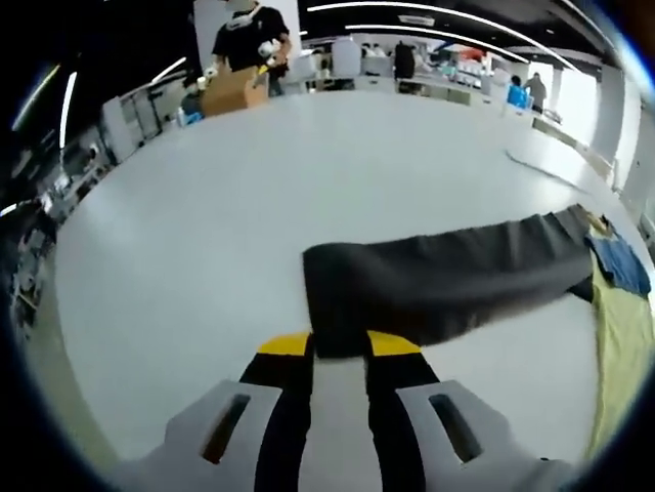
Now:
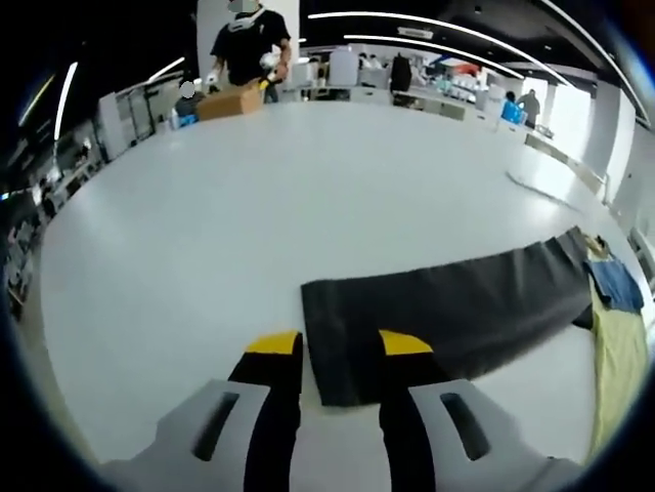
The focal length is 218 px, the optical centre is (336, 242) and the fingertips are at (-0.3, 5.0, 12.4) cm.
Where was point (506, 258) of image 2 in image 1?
[500, 228]
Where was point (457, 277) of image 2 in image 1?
[452, 244]
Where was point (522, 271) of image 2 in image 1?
[517, 240]
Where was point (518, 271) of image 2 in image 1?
[513, 239]
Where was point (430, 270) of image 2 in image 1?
[425, 238]
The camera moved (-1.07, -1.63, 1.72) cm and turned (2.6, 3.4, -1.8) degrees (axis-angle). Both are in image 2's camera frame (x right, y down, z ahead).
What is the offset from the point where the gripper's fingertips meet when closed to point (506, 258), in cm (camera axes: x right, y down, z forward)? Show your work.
Same point in image 1: (500, 228)
Lens distortion: too large to triangulate
Estimated depth ≈ 17.1 cm
Right of the camera ≈ 17.1 cm
Down from the camera ≈ 1.7 cm
Offset = (right, down, depth) − fingertips = (17.1, 1.7, 17.1) − (-0.3, 5.0, 12.4) = (17.4, -3.3, 4.7) cm
Is that point where the fingertips would close? no
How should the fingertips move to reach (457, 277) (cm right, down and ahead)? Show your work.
Same point in image 1: (452, 244)
Lens distortion: too large to triangulate
Estimated depth ≈ 16.6 cm
Right of the camera ≈ 10.5 cm
Down from the camera ≈ 3.0 cm
Offset = (right, down, depth) − fingertips = (10.5, 3.0, 16.6) − (-0.3, 5.0, 12.4) = (10.8, -2.0, 4.2) cm
Is that point where the fingertips would close? no
